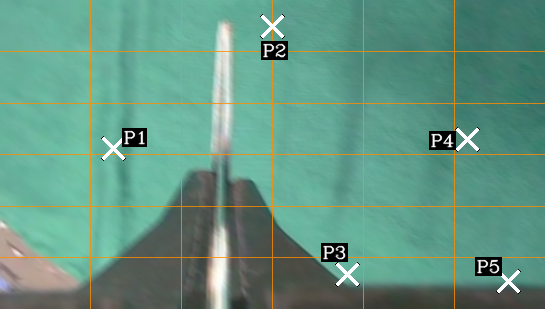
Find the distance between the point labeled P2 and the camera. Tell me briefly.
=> The camera is 194 millimeters from the point labeled P2.
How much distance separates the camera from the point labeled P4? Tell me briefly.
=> 175 millimeters.
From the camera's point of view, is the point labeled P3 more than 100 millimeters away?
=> Yes
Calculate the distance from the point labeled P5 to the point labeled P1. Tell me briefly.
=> ~166 millimeters
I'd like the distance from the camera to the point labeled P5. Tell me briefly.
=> Somewhere near 189 millimeters.
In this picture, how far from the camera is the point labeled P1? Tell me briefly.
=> About 268 millimeters from the camera.
